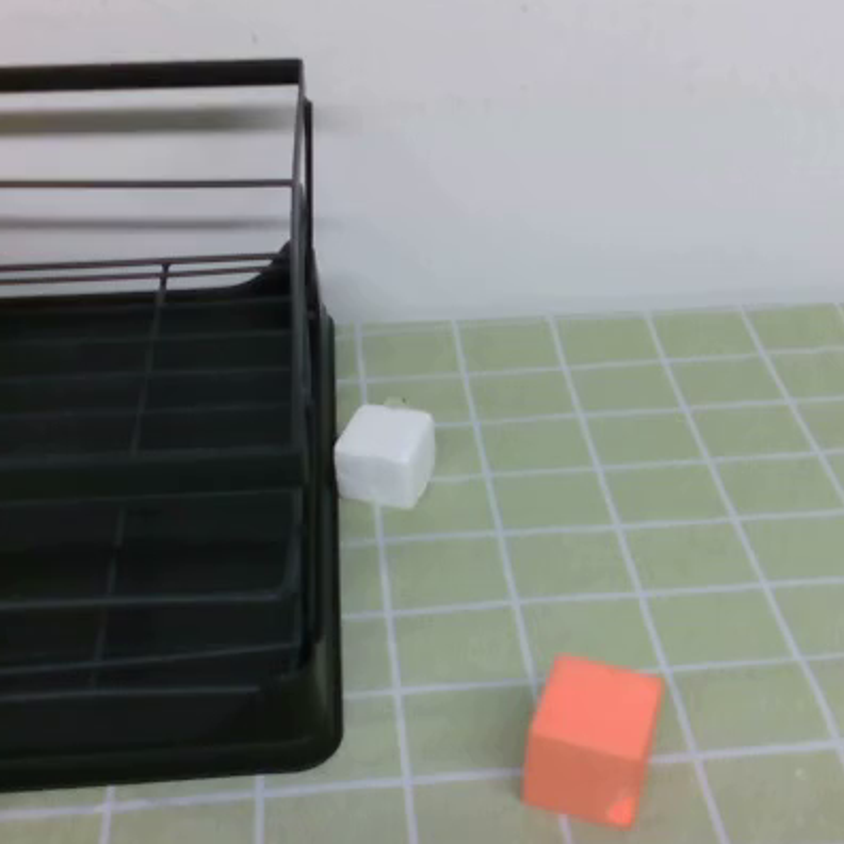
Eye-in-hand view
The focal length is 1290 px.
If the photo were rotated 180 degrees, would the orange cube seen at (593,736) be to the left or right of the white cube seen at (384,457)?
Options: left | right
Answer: left
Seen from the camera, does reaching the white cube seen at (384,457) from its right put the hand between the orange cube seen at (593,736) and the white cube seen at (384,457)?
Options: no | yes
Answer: yes
